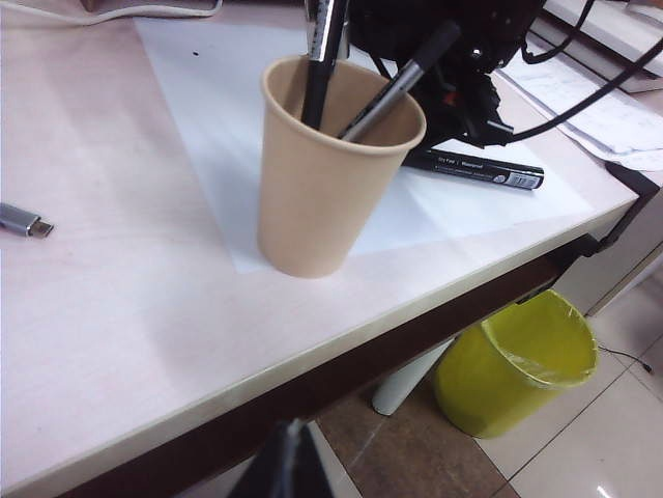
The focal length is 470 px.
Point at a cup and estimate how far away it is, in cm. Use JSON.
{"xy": [323, 184], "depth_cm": 19.3}
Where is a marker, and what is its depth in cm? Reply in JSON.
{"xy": [442, 38], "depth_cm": 20.3}
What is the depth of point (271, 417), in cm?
22.7
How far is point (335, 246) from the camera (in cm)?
23.4
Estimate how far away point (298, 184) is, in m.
0.197
